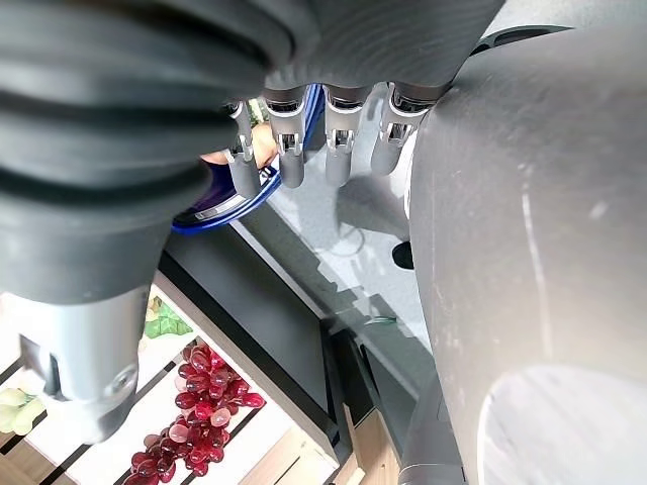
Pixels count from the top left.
Which is farther away in this picture, the spot at <200, 421> or the spot at <467, 182>?
Answer: The spot at <200, 421>
Which is farther away in this picture, the spot at <595, 398> or the spot at <179, 430>?
Answer: The spot at <179, 430>
Which is farther away in this picture, the spot at <186, 402> or the spot at <88, 389>?
Answer: The spot at <186, 402>
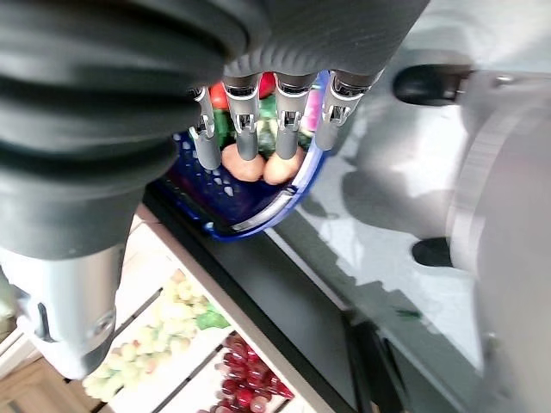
Which is farther away in this picture, the spot at <207, 110> or the spot at <158, 212>?
Answer: The spot at <158, 212>
Which is farther away in this picture, the spot at <173, 280> or the spot at <145, 58>?
Answer: The spot at <173, 280>
Which is farther away in this picture, the spot at <262, 177> or the spot at <226, 284>?
Answer: The spot at <262, 177>
